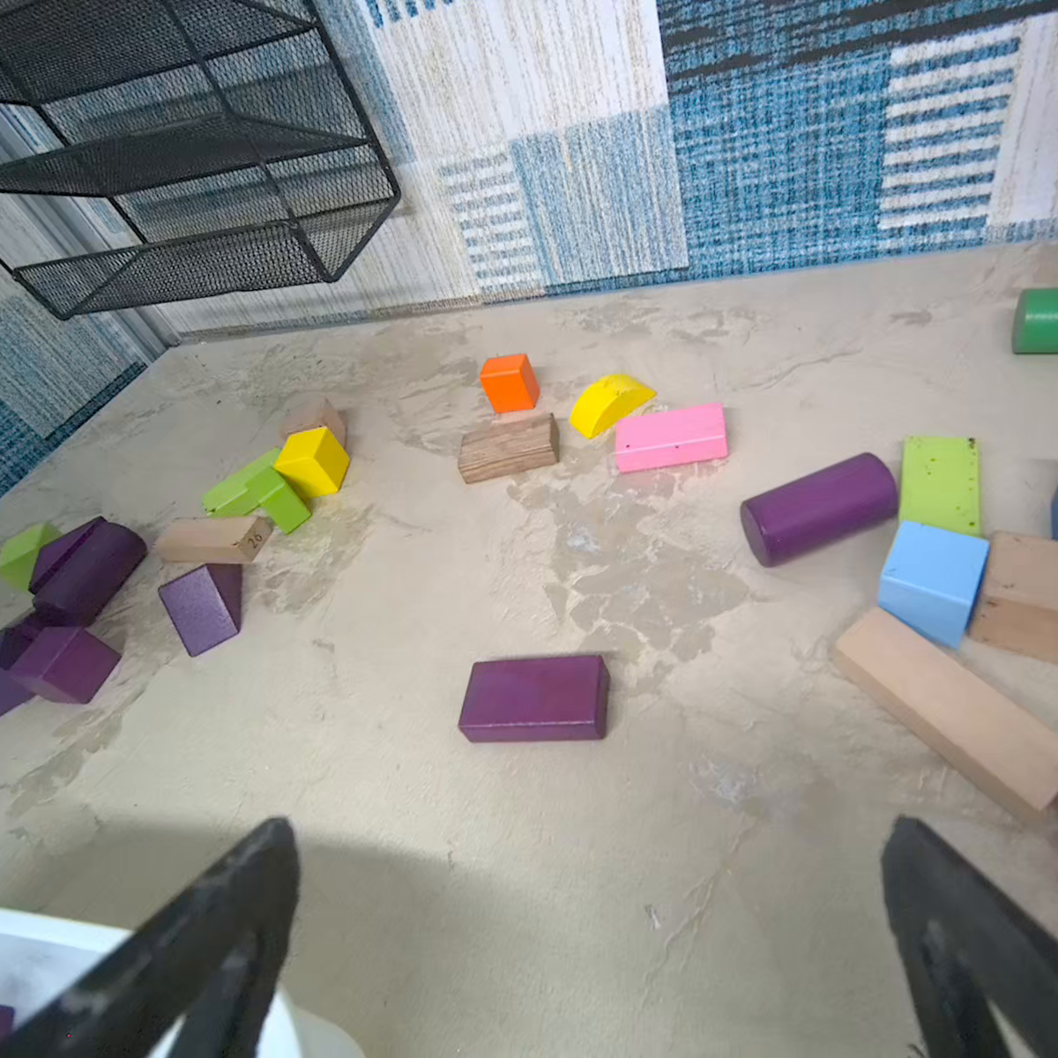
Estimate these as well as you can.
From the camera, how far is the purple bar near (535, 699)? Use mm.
I'd say 243 millimeters.
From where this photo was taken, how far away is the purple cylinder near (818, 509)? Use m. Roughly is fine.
I'd say 0.25 meters.
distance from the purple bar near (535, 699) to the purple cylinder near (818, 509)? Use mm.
They're about 140 millimeters apart.
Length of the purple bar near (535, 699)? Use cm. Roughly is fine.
That's around 6 centimeters.
